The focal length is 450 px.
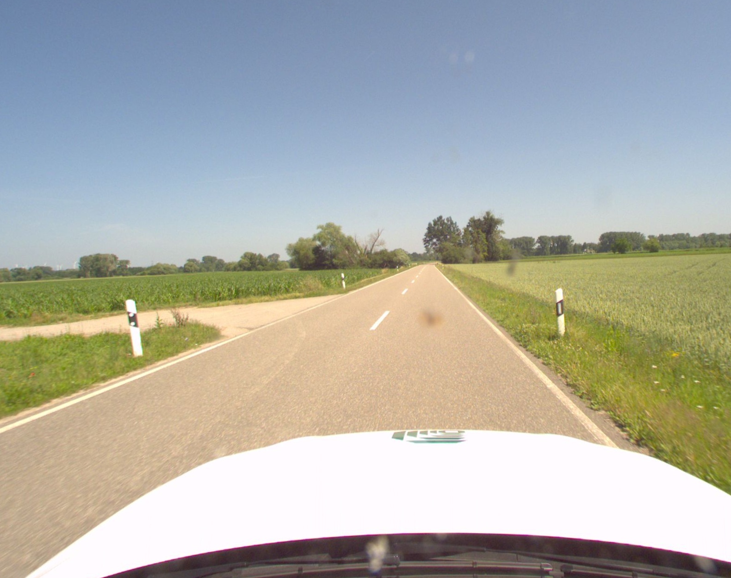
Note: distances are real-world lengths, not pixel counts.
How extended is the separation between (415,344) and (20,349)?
32.1ft

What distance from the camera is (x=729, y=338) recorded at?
245 inches

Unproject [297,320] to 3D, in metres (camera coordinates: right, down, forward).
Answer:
(-1.78, 0.83, 12.80)

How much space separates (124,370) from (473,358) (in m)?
5.28

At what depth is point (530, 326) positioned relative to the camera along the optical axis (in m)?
8.44

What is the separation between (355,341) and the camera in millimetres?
8944

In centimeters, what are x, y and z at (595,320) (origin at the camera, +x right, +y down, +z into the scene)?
(490, 66, 904)

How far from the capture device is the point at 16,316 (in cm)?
2385

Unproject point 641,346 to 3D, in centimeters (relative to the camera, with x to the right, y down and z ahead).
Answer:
(403, 84, 613)

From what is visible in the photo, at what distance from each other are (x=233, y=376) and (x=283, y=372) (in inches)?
25.9

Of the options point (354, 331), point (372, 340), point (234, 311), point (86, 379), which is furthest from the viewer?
point (234, 311)

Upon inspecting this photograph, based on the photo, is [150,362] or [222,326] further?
[222,326]

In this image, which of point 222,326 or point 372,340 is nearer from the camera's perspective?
point 372,340

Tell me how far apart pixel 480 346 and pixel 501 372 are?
6.53 ft

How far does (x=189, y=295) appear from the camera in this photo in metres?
30.9

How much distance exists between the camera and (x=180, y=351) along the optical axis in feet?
29.0

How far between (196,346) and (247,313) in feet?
23.1

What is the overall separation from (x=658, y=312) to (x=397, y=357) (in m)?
6.08

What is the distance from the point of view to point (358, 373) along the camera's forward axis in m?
6.35

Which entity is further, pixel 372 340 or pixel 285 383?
pixel 372 340

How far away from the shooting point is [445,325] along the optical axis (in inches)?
416

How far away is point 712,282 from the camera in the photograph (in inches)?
695

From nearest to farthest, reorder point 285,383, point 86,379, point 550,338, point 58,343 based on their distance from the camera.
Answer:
point 285,383 → point 86,379 → point 550,338 → point 58,343
